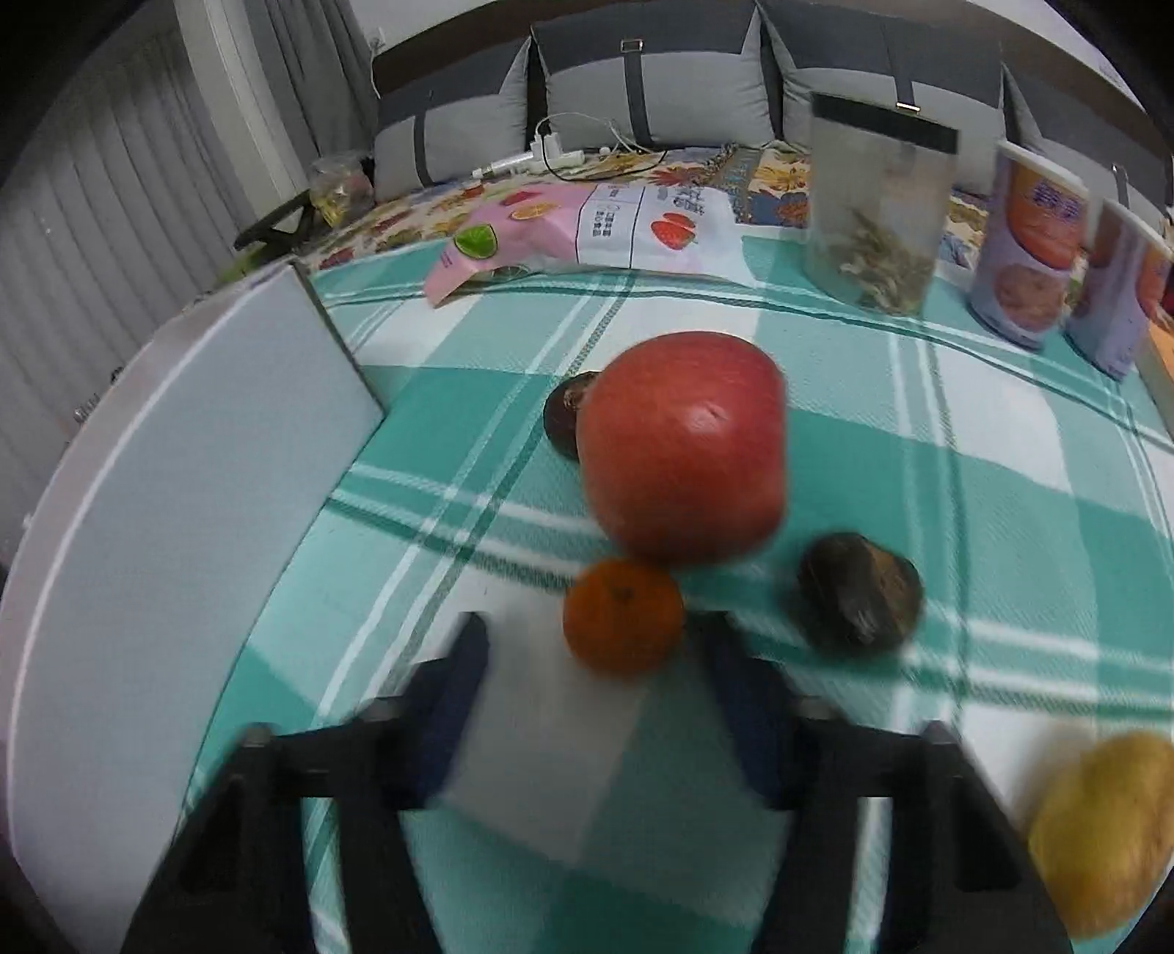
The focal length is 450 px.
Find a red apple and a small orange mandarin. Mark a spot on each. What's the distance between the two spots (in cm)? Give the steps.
Red apple: at (682, 425), depth ≈ 9.6 cm
Small orange mandarin: at (621, 610), depth ≈ 10.7 cm
Offset in the image plane ≈ 4.4 cm
Depth offset = 10.7 − 9.6 = 1.1 cm
Straight-line distance = √(offset in the image plane² + depth offset²) = √(4.4² + 1.1²) = 4.5 cm
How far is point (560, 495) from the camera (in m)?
0.161
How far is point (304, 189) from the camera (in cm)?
105.5
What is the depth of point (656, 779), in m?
0.101
